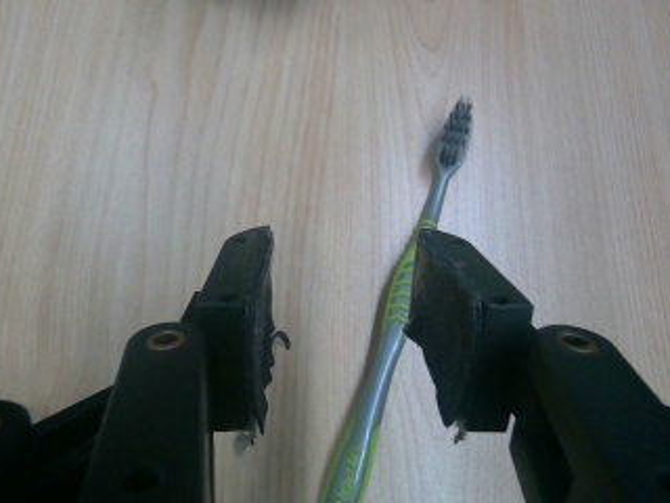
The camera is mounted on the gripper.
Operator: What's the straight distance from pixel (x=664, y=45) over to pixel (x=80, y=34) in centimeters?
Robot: About 28.4 cm
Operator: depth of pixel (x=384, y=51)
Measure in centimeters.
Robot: About 22.0 cm
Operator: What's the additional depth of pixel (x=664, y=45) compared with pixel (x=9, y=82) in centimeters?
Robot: About 3.4 cm
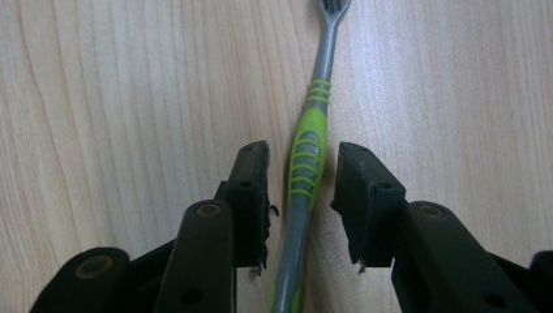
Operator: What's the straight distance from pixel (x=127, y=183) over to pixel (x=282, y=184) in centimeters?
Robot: About 6.7 cm
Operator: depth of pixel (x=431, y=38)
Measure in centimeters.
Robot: About 11.5 cm
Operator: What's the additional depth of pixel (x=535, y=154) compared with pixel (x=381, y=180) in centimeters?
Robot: About 4.0 cm
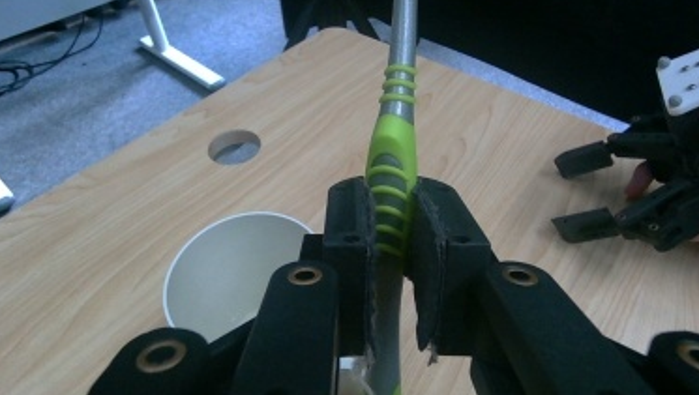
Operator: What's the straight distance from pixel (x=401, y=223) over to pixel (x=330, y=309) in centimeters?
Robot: About 3.9 cm
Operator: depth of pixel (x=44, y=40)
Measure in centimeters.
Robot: About 173.3 cm
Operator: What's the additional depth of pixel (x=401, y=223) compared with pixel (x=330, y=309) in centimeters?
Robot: About 3.3 cm
